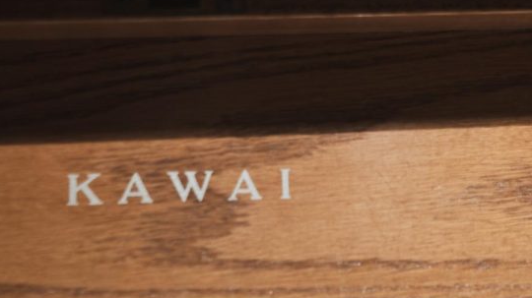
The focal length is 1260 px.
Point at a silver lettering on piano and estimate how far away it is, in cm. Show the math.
Position in the image: (178, 183)
Edge pixels: (67, 190), (289, 183)
Apparent span = sqrt((289 - 67)**2 + (190 - 183)**2) = 222 px
Actual span ~ 9.7 cm
Depth = focal length * actual span / apparent span = 1260 * 9.7 / 222 = 55.1 cm
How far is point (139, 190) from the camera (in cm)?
54.8
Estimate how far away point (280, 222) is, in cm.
55.7
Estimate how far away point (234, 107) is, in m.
0.55
